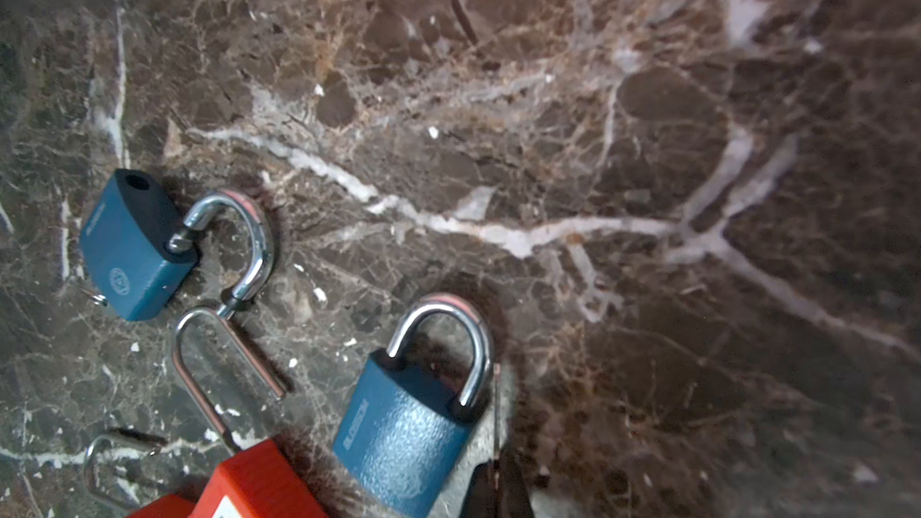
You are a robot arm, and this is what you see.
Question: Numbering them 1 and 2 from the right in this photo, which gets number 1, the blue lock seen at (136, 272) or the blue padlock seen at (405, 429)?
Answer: the blue padlock

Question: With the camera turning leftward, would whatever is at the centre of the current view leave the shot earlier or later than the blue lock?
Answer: earlier

